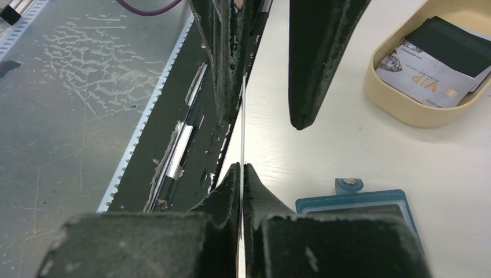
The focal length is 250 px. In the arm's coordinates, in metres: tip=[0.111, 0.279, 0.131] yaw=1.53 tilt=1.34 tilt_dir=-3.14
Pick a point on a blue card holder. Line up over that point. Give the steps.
Blue card holder: at (385, 202)
Going straight down, the gripper lands at: (241, 168)
Gap right in the image ≈ 0.117 m
Gap up in the image ≈ 0.000 m
Image right, in the arm's axes = (cos(yaw), sin(yaw)) = (cos(1.53), sin(1.53)) = (0.041, 0.999)
Image up, in the arm's axes = (-sin(yaw), cos(yaw)) = (-0.999, 0.041)
Move = gap right × image right + gap up × image up = 0.117 × (0.041, 0.999) + 0.000 × (-0.999, 0.041) = (0.005, 0.117) m
New position = tip + move = (0.111, 0.279) + (0.005, 0.117) = (0.116, 0.396) m
Distance to move = √(0.005² + 0.117²) = 0.117 m
Lined up before the move (within 0.02 m)? 0.117 ≥ 0.02, so no
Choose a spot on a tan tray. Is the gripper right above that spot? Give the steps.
Tan tray: at (468, 14)
Going straight down, the gripper lands at: (241, 168)
Gap right in the image ≈ 0.266 m
Gap up in the image ≈ 0.229 m
Image right, in the arm's axes = (cos(yaw), sin(yaw)) = (cos(1.53), sin(1.53)) = (0.041, 0.999)
Image up, in the arm's axes = (-sin(yaw), cos(yaw)) = (-0.999, 0.041)
Move = gap right × image right + gap up × image up = 0.266 × (0.041, 0.999) + 0.229 × (-0.999, 0.041) = (-0.218, 0.275) m
New position = tip + move = (0.111, 0.279) + (-0.218, 0.275) = (-0.107, 0.554) m
Distance to move = √((-0.218)² + 0.275²) = 0.351 m
Lined up (within 0.02 m)? 0.351 ≥ 0.02, so no
